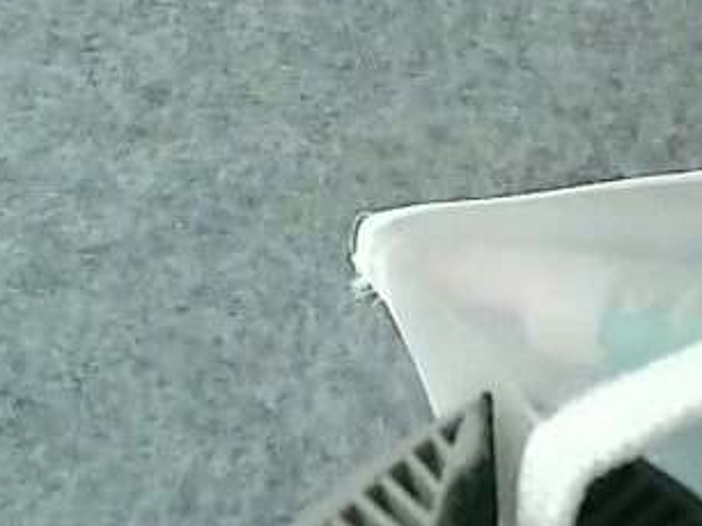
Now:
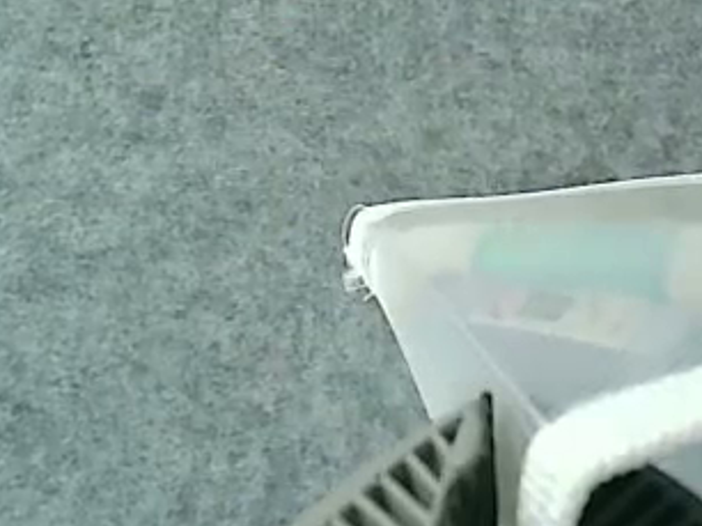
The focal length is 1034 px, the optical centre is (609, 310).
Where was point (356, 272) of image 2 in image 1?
[364, 279]
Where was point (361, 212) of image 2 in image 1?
[368, 219]
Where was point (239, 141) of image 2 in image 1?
[243, 136]
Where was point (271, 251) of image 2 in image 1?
[274, 247]
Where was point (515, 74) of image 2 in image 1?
[519, 72]
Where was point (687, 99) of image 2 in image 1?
[692, 98]
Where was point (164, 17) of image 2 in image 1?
[168, 11]
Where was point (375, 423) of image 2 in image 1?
[377, 421]
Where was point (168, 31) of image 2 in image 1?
[172, 25]
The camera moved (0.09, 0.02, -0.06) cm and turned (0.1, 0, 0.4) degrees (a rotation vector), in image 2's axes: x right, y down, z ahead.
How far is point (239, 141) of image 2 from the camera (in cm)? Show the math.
Same point in image 1: (243, 136)
Lens distortion: small
With the camera's turn undone = (243, 136) rotated by (-0.1, 0, -0.4) degrees = (242, 140)
Parallax in x = 242 - 239 = 3 px, too small to triangulate
Depth by eye ≈ 29.4 cm
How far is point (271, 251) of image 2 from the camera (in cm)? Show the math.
Same point in image 1: (274, 247)
Lens distortion: small
With the camera's turn undone = (274, 247) rotated by (-0.1, 0, -0.4) degrees = (274, 251)
Parallax in x = 274 - 271 = 3 px, too small to triangulate
Depth by eye ≈ 28.8 cm
